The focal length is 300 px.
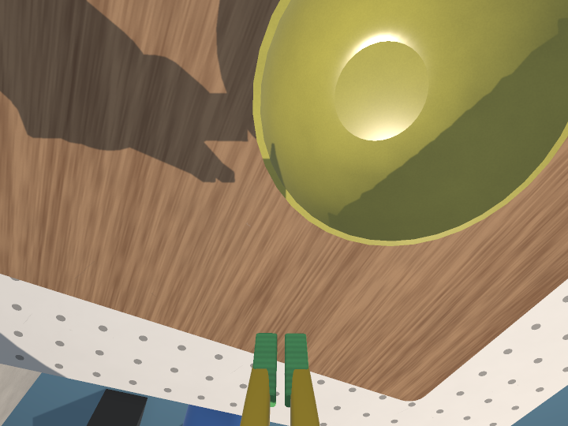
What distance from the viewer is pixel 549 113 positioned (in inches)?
4.98

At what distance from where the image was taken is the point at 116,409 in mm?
1539

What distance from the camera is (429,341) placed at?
0.858 feet

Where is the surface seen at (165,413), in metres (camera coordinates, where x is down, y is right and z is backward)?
(1.153, -0.682, -1.714)

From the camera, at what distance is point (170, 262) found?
222 millimetres

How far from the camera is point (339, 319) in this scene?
24.9 centimetres

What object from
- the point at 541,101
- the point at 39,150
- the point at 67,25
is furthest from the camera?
the point at 39,150

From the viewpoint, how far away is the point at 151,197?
0.196 metres

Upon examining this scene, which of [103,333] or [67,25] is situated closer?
[67,25]

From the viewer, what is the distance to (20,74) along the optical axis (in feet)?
0.530

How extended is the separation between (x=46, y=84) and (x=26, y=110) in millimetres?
21

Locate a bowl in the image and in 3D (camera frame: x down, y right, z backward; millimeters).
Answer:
[409,110], at (-57, 70, -165)

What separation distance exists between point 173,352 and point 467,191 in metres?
0.266

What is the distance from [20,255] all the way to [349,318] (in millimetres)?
256

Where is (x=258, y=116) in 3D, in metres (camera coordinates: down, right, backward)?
(-0.039, -0.010, -0.119)

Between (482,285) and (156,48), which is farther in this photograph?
(482,285)

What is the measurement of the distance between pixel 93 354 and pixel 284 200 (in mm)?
236

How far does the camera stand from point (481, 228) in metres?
0.206
